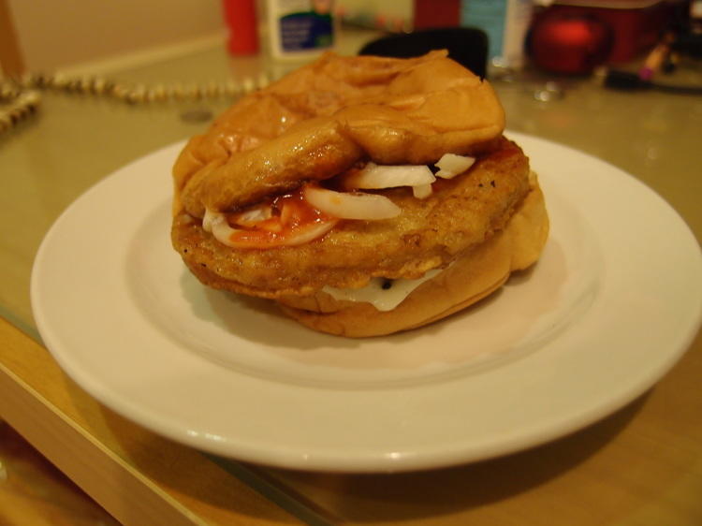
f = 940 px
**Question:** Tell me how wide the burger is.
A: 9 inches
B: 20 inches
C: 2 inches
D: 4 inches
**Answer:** D

